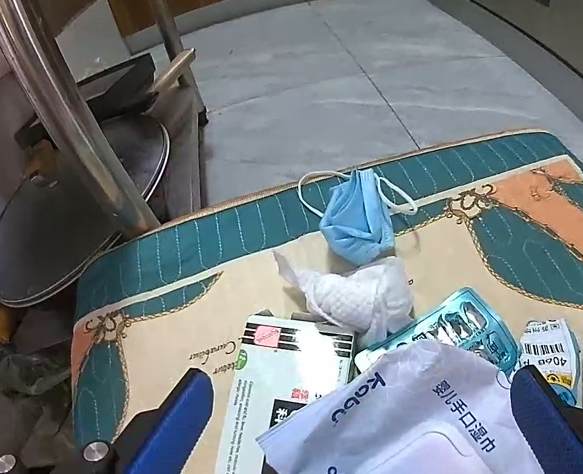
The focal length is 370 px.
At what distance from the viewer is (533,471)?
0.121 meters

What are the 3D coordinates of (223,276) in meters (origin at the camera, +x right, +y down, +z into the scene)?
(-0.054, 0.030, 0.290)

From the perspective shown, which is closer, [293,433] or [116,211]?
[293,433]

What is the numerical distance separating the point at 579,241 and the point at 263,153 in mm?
610

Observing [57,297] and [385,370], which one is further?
[57,297]

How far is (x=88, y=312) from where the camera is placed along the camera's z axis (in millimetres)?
297

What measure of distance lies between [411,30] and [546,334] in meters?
1.129

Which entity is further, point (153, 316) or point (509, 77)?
point (509, 77)

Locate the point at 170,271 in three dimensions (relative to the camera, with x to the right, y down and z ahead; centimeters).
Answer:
(-10.2, 2.7, 30.1)

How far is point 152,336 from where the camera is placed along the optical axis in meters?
0.271

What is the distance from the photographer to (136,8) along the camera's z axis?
1.220 m

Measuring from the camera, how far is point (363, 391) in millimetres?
160

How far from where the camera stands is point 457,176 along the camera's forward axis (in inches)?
11.87

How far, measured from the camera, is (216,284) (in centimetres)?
28.6

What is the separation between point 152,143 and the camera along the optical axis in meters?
0.453

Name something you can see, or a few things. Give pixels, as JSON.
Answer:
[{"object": "steel rack", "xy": [60, 73]}]

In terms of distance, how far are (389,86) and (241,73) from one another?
0.432 meters

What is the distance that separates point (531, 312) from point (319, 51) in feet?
3.245
